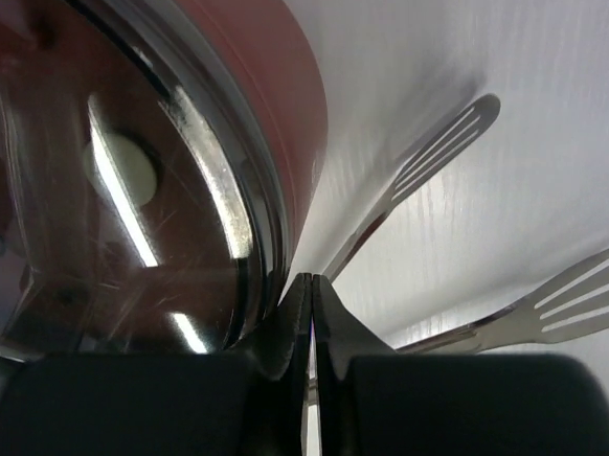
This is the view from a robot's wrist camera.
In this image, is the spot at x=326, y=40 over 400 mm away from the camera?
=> no
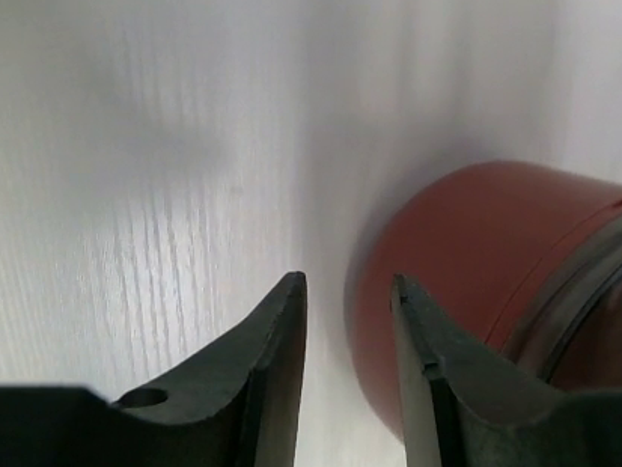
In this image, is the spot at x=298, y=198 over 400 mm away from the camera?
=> no
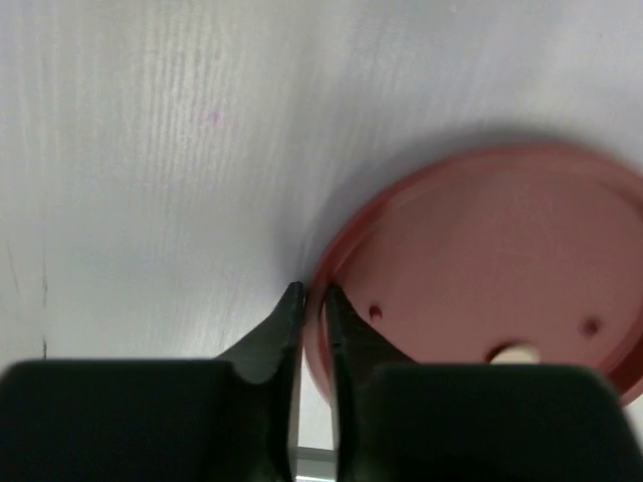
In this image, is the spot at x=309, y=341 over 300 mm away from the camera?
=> no
